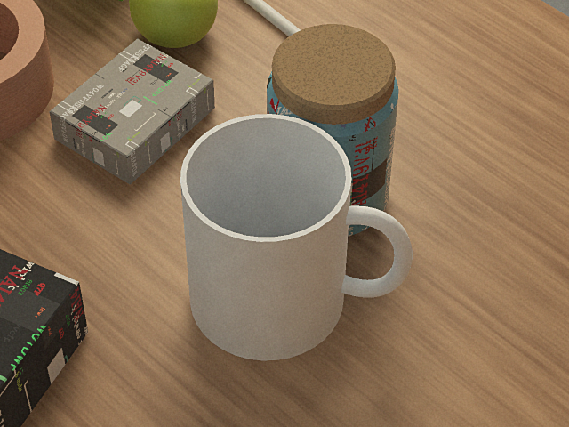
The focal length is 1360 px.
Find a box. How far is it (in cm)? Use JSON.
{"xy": [132, 110], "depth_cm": 85.9}
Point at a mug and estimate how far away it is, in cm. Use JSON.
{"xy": [275, 198], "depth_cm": 79.6}
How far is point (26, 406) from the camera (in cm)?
73.8
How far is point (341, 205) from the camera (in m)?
0.70
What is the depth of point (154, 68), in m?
0.88
